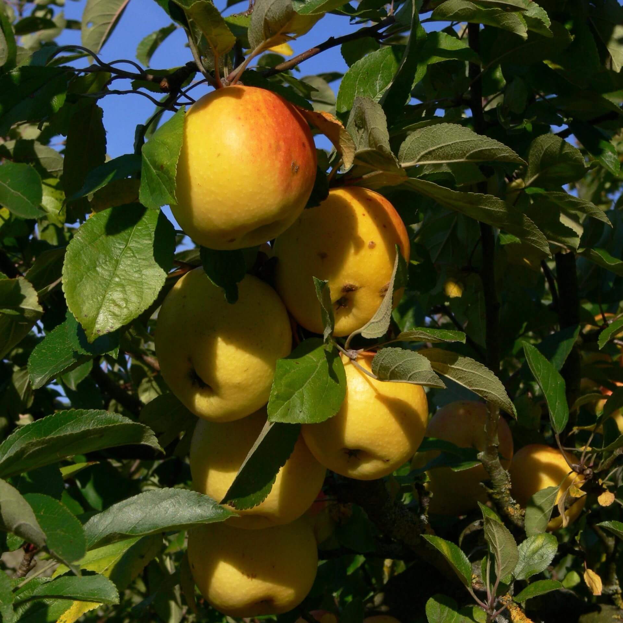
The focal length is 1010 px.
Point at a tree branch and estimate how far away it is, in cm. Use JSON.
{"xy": [490, 315], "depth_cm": 69.0}
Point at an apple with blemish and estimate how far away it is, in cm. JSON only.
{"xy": [341, 258], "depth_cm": 50.9}
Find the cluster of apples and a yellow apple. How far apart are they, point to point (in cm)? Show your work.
Cluster of apples: at (256, 332), depth ≈ 50.9 cm
Yellow apple: at (243, 168), depth ≈ 45.4 cm
Difference across the image ≈ 7.5 cm
Depth difference = 50.9 - 45.4 = 5.5 cm
Straight-line distance = sqrt(difference across the image^2 + depth difference^2) = sqrt(7.5^2 + 5.5^2) = 9.3 cm
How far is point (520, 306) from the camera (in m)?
0.849
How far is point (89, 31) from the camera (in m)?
0.688
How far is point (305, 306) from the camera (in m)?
0.520
